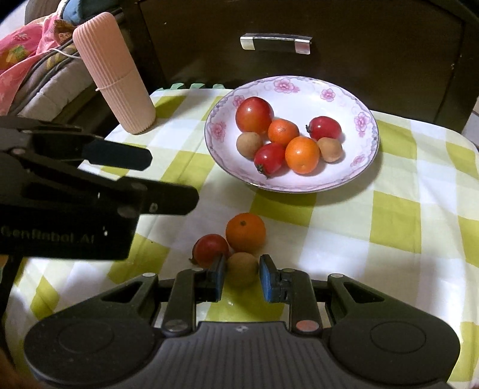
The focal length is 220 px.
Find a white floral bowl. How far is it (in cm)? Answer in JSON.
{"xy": [344, 166], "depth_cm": 19.9}
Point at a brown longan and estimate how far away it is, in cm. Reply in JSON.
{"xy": [241, 269], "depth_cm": 14.8}
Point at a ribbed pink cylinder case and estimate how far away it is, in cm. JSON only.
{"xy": [115, 71], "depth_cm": 20.7}
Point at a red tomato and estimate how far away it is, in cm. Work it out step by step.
Position in the image: (210, 248)
Edges: (191, 258), (227, 242)
Span in pixels = sqrt((227 - 191)^2 + (258 - 242)^2) = 39 px
Actual span ≈ 3.3 cm
Depth = focal length * actual span / span in pixels = 220 * 3.3 / 39 = 18.6 cm
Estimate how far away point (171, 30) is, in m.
0.263
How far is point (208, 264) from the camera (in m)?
0.171
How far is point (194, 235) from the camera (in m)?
0.205
